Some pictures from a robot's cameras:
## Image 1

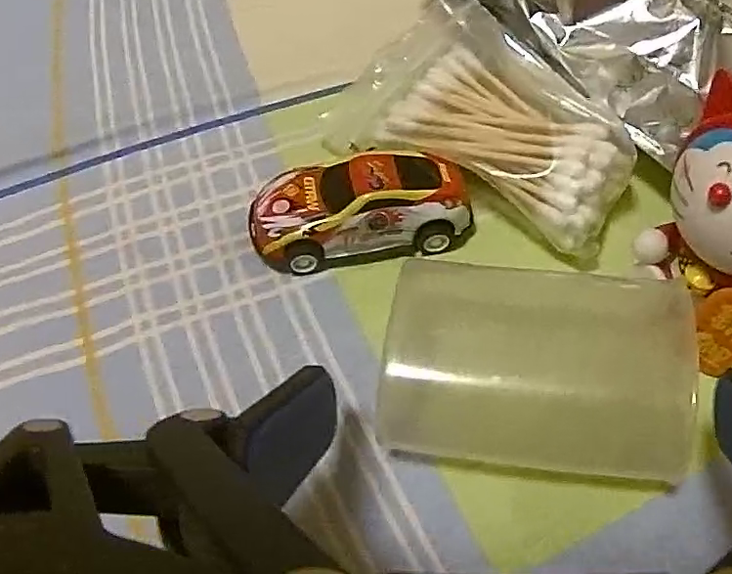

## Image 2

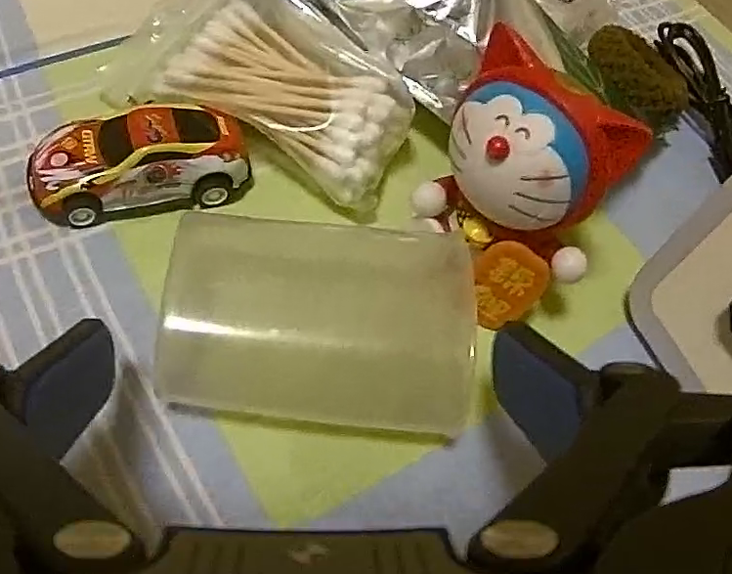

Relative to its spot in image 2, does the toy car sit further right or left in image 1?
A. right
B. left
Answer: A
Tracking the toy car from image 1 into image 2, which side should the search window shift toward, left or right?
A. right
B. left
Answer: B
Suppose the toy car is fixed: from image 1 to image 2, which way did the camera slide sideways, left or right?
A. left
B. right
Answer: B
